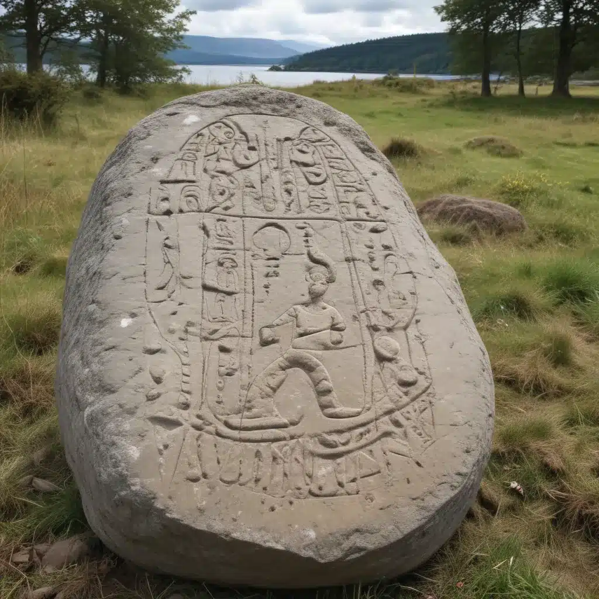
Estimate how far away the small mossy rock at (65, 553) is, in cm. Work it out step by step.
Endpoints: (40, 563), (88, 542)
Actual span ~ 19.4 cm
Apparent span = sqrt((88 - 40)**2 + (563 - 542)**2) = 52 px
Focal length ~ 610 px
Depth = focal length * actual span / apparent span = 610 * 19.4 / 52 = 227.6 cm
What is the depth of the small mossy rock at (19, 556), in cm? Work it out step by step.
Endpoints: (10, 558), (30, 554)
Actual span ~ 7.6 cm
Apparent span = sqrt((30 - 10)**2 + (558 - 554)**2) = 20 px
Depth = focal length * actual span / apparent span = 610 * 7.6 / 20 = 231.8 cm
